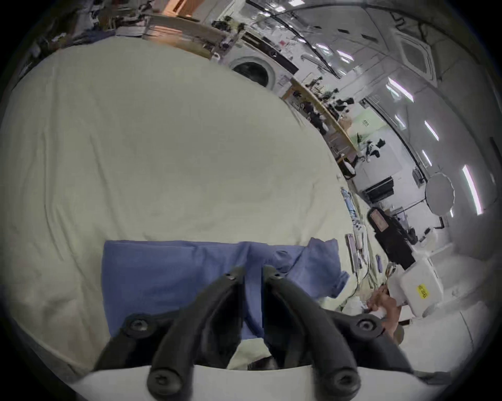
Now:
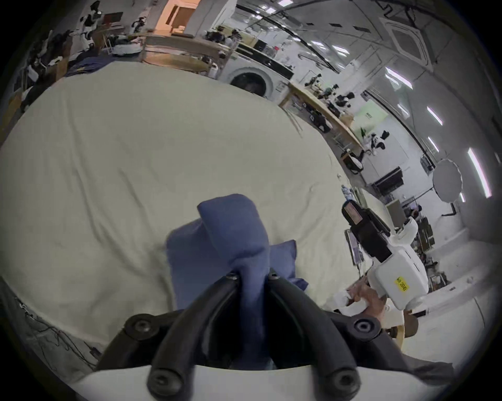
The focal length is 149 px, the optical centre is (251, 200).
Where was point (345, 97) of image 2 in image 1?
[344, 102]
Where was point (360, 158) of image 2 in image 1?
[354, 164]
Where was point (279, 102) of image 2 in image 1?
[280, 95]
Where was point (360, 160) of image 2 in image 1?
[353, 165]
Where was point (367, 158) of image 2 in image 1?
[361, 164]
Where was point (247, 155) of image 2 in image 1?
[249, 140]
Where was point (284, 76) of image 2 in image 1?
[288, 70]
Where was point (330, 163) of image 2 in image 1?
[330, 163]
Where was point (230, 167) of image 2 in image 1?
[229, 149]
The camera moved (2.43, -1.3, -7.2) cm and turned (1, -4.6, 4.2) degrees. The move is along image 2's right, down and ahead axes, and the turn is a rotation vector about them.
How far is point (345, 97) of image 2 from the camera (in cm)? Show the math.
Match in image 1: (344, 102)
Lens distortion: too large to triangulate
Estimated depth ~ 293.2 cm
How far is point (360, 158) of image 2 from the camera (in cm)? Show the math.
Match in image 1: (354, 164)
Lens distortion: too large to triangulate
Estimated depth ~ 336.6 cm
